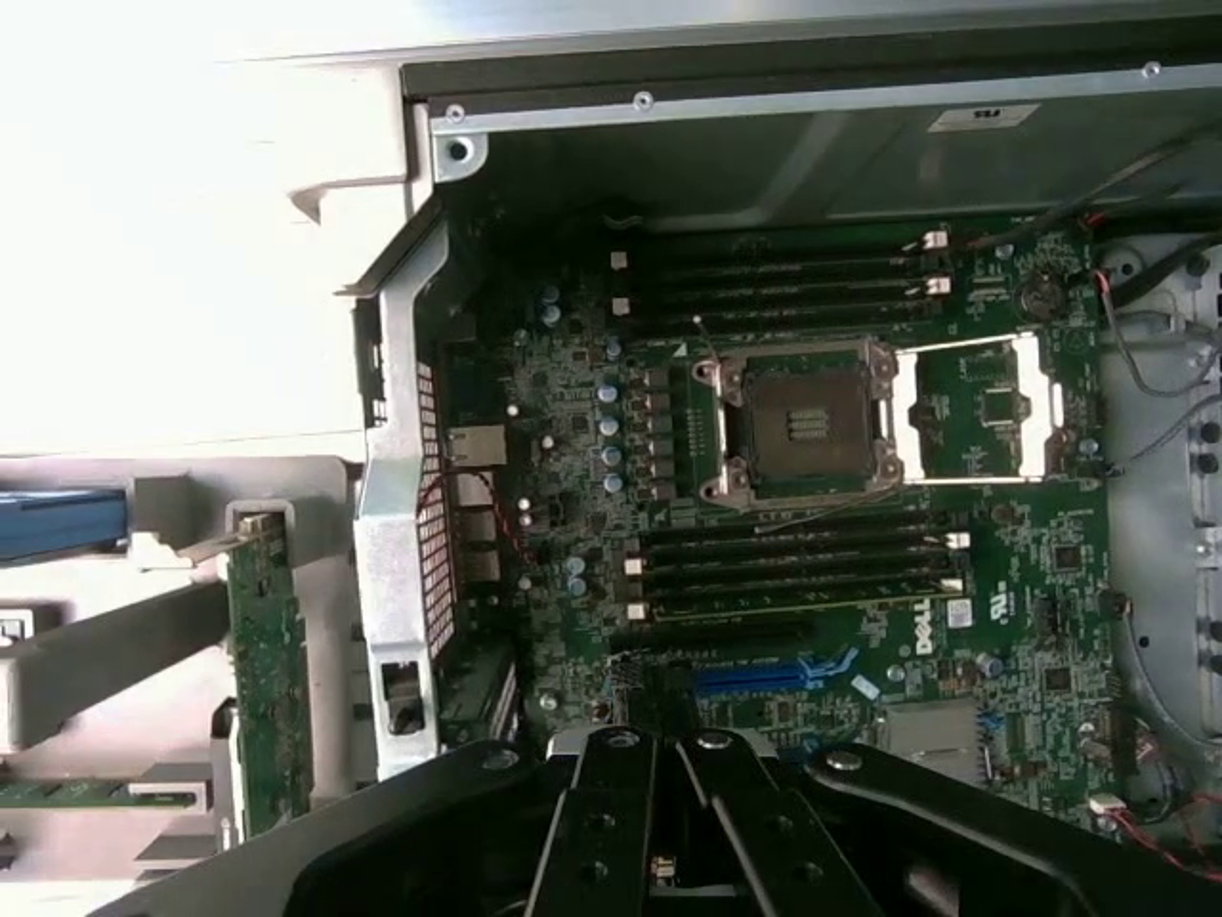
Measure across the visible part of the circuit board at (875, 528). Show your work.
Physical span ≈ 30.0 cm
Opposite edges: (465, 548), (1106, 518)
Apparent span = √((1106 - 465)² + (548 - 518)²) = 642 px
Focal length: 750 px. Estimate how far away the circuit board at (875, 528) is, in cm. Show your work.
Distance = focal length × physical span / apparent span = 750 × 30.0 / 642 = 35.0 cm
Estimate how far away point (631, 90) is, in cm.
19.8
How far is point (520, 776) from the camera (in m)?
0.099
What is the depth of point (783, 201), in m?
0.316
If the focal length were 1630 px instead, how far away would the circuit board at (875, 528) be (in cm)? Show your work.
Distance = focal length × physical span / apparent span = 1630 × 30.0 / 642 = 76.2 cm
